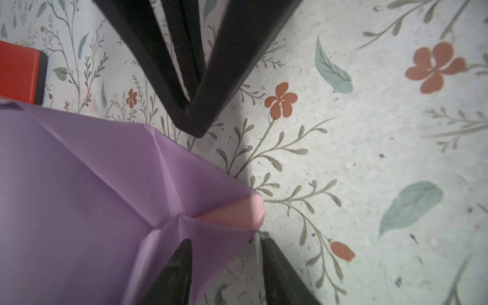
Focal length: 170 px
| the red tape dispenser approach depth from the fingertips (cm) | 14 |
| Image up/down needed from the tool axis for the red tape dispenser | up |
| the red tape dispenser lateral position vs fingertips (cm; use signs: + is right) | -23 |
